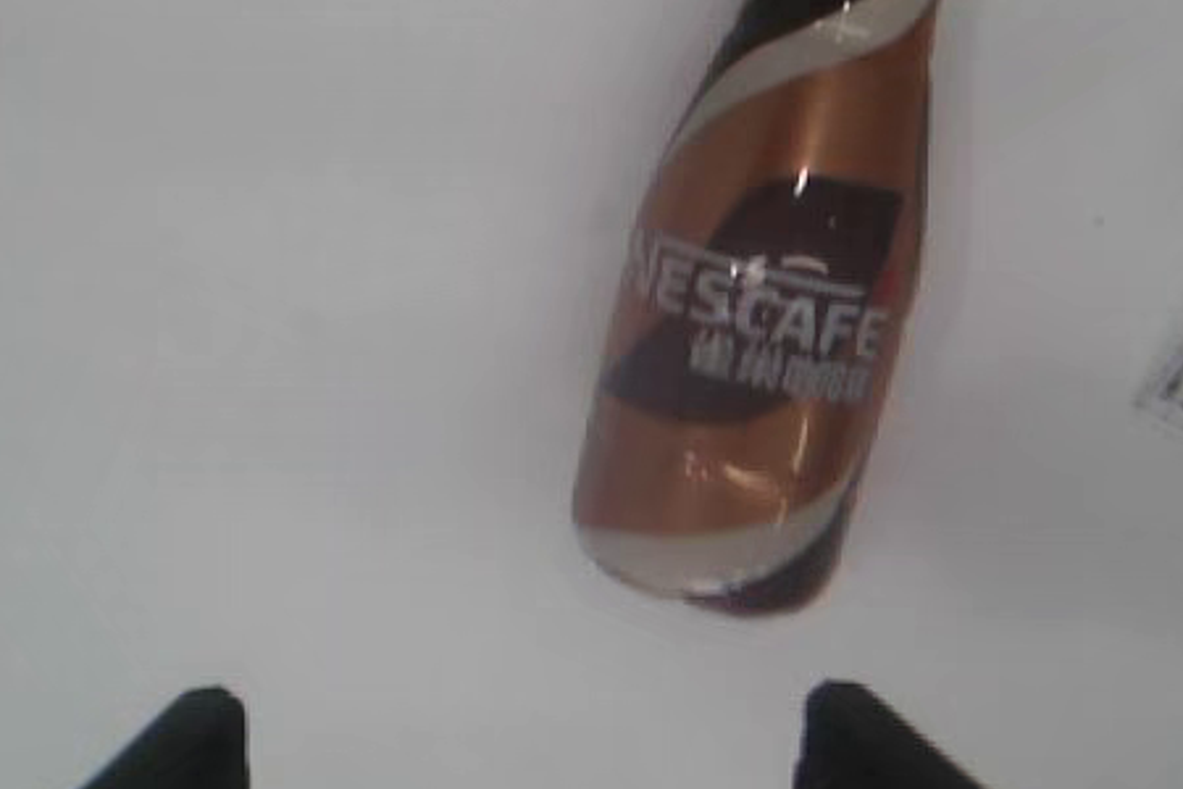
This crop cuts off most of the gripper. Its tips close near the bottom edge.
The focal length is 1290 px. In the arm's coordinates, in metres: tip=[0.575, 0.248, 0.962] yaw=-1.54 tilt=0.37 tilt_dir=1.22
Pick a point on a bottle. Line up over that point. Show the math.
Bottle: at (771, 269)
Going straight down, the gripper lands at: (757, 453)
Gap right in the picture ≈ 0.000 m
Gap up in the picture ≈ 0.034 m
Picture right, in the arm's axes = (cos(yaw), sin(yaw)) = (cos(-1.54), sin(-1.54)) = (0.031, -1.000)
Picture up, in the arm's axes = (-sin(yaw), cos(yaw)) = (1.000, 0.031)
Move = gap right × picture right + gap up × picture up = 0.000 × (0.031, -1.000) + 0.034 × (1.000, 0.031) = (0.034, 0.001) m
Target = tip + move = (0.575, 0.248) + (0.034, 0.001) = (0.609, 0.249) m
Distance to move = √(0.034² + 0.001²) = 0.034 m
Lined up before the move (within 0.02 m)? 0.034 ≥ 0.02, so no
